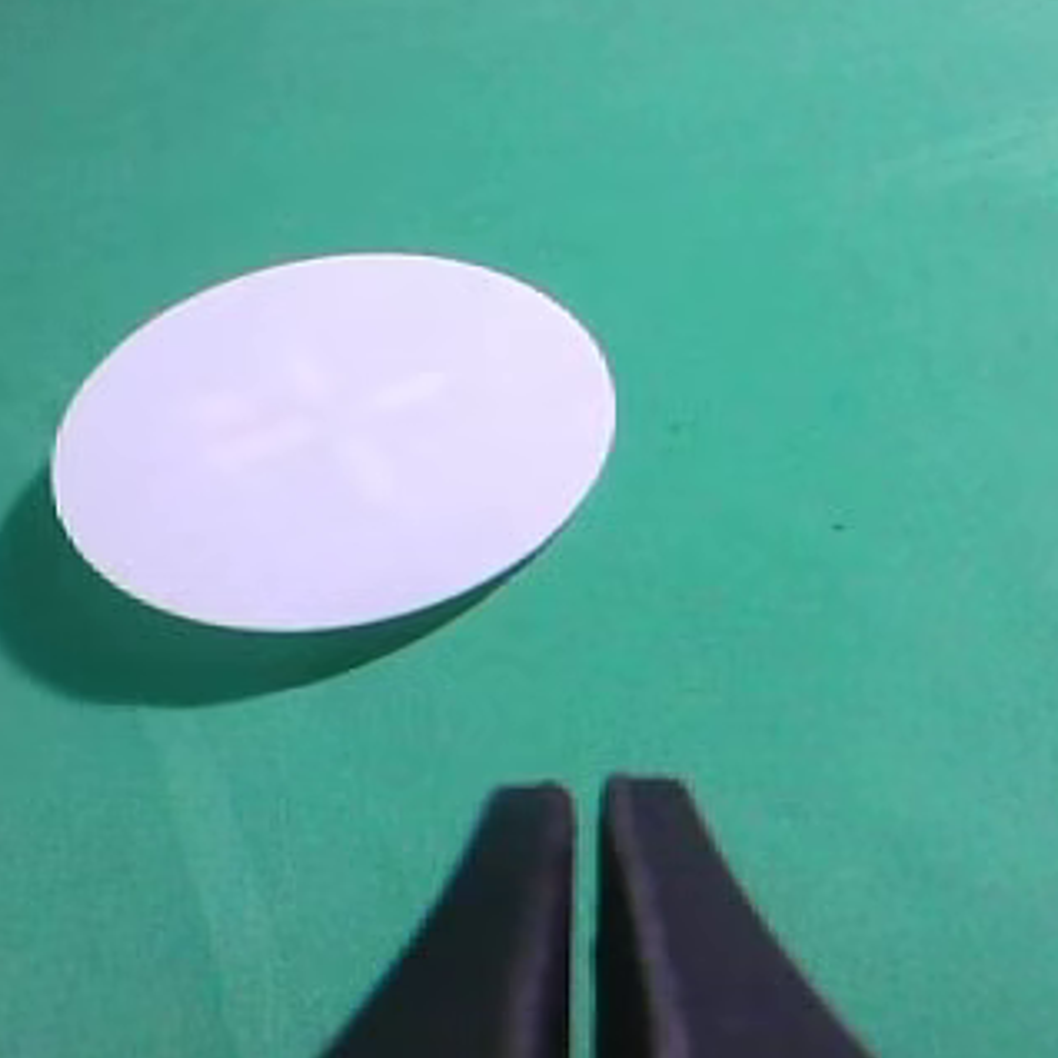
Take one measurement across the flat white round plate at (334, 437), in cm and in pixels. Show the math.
Real span ≈ 12.0 cm
Edges: (54, 442), (613, 442)
Span in the image = 613 - 54 = 559 px
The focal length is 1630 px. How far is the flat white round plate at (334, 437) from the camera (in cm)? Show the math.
Distance = focal length · real span / span in the image = 1630 · 12.0 / 559 = 35.0 cm
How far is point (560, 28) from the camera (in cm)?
47.7
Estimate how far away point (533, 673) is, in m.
0.29
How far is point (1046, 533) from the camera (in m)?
0.29
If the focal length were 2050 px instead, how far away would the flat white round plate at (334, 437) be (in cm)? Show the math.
Distance = focal length · real span / span in the image = 2050 · 12.0 / 559 = 44.0 cm
